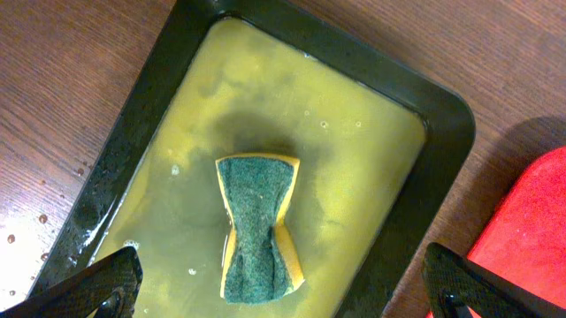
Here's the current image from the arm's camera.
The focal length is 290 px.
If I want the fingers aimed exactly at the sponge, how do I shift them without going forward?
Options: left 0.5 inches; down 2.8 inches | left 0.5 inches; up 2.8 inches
left 0.5 inches; down 2.8 inches
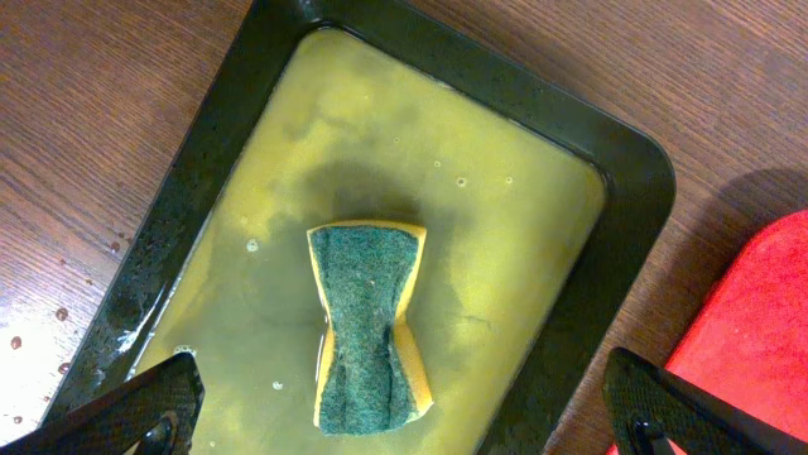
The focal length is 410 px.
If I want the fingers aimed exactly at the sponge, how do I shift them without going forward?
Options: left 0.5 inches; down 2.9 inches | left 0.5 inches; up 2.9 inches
left 0.5 inches; down 2.9 inches
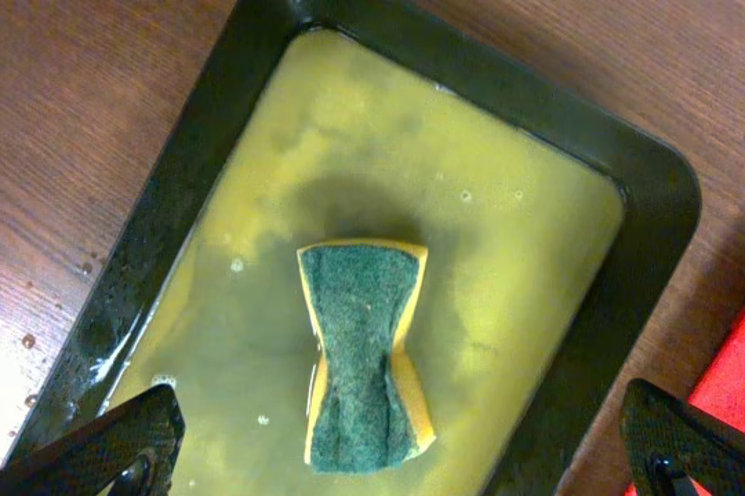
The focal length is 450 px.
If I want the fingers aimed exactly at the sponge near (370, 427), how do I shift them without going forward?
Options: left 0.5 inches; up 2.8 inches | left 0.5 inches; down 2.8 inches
left 0.5 inches; down 2.8 inches
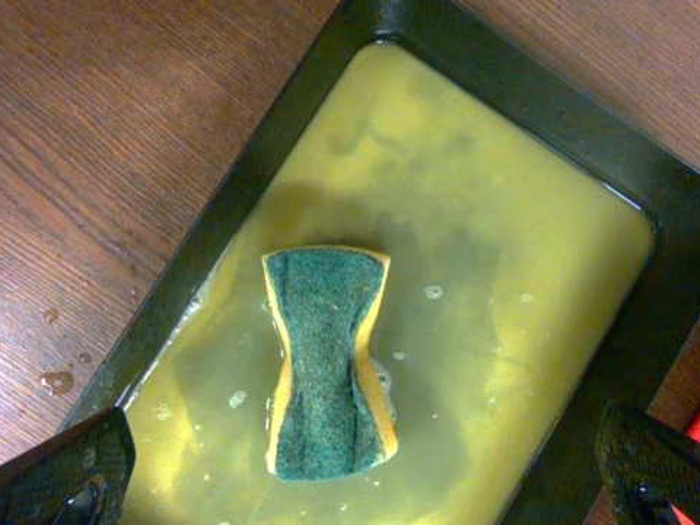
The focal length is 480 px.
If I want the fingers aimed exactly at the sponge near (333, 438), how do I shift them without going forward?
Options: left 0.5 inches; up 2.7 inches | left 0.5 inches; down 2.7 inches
left 0.5 inches; down 2.7 inches
